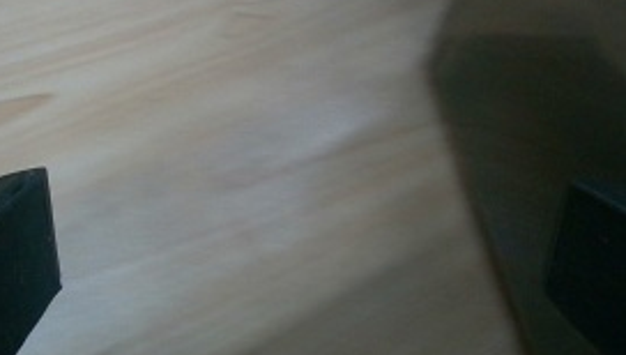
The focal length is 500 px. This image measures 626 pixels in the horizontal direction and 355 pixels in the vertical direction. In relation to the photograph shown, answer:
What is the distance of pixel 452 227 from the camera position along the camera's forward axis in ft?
0.54

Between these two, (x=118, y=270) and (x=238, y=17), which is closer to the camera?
(x=118, y=270)

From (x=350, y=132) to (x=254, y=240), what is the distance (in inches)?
2.07

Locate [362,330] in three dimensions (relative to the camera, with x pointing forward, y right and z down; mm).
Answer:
(140, 13, 42)

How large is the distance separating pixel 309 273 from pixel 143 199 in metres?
0.05

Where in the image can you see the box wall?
[615,70]

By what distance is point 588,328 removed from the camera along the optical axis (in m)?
0.09

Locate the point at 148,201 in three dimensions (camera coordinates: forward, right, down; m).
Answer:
(0.144, -0.049, 0.007)

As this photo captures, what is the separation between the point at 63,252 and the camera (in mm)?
131

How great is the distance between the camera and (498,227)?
167mm

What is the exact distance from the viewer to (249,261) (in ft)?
0.47

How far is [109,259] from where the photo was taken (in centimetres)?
13.3

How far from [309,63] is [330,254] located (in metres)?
0.07

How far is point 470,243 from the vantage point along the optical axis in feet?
0.53

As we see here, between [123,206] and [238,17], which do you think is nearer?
[123,206]

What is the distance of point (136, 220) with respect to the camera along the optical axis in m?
0.14

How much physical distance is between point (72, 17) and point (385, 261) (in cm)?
13.7
